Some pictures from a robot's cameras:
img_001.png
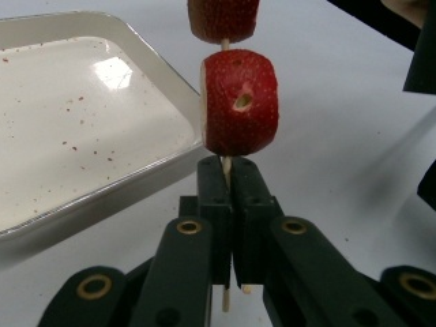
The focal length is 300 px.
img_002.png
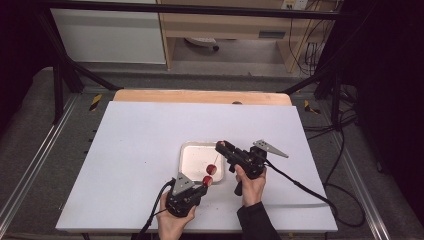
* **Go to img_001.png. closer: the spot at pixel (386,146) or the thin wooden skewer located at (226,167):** The thin wooden skewer located at (226,167)
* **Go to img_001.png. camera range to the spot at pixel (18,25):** 19.0 centimetres
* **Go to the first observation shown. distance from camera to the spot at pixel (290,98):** 24.9 centimetres
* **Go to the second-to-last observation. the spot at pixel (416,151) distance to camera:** 25.0 centimetres
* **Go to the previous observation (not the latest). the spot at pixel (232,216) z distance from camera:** 8.1 centimetres
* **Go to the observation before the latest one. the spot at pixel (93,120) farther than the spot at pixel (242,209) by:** 9.6 centimetres
